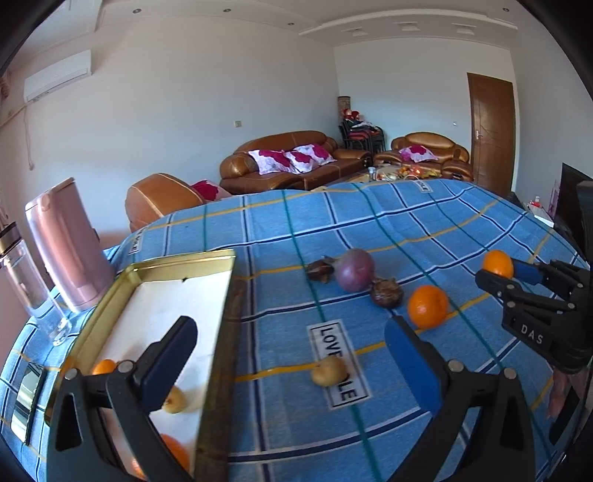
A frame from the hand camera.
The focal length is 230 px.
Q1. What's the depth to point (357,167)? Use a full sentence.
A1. The camera sees point (357,167) at a depth of 2.94 metres.

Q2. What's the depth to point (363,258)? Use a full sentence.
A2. The camera sees point (363,258) at a depth of 0.25 metres.

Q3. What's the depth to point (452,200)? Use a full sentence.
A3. The camera sees point (452,200) at a depth of 0.40 metres.

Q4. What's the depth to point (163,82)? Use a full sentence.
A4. The camera sees point (163,82) at a depth of 1.64 metres.

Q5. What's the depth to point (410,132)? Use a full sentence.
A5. The camera sees point (410,132) at a depth of 3.18 metres.

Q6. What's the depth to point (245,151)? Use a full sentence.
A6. The camera sees point (245,151) at a depth of 2.54 metres.

